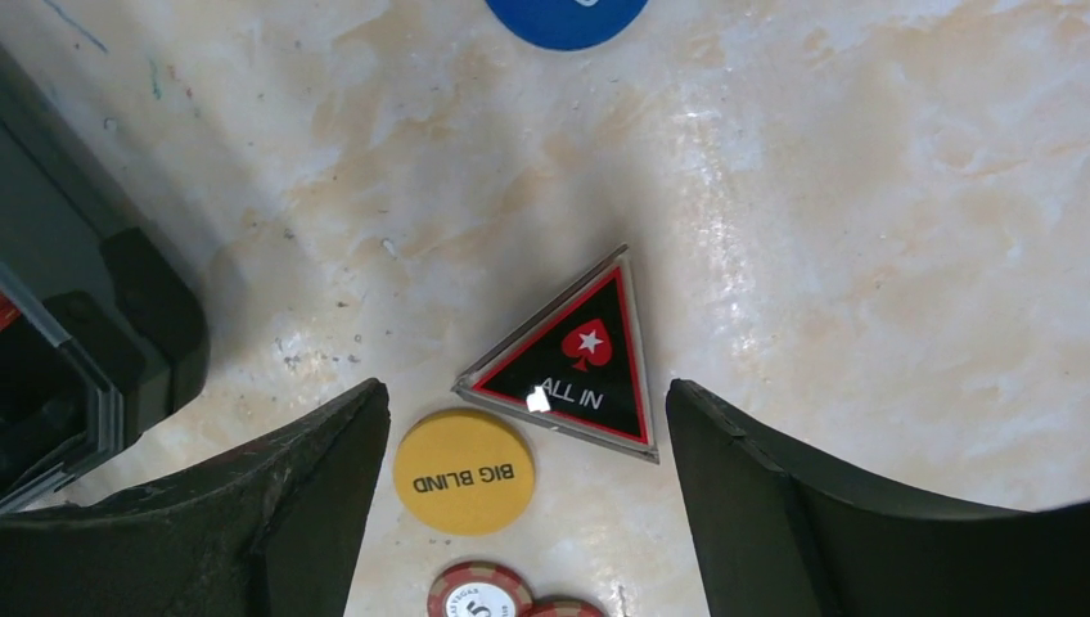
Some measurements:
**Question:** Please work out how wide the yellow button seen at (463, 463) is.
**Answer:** About 1.9 in

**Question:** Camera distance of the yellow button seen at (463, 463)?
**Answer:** About 7.3 in

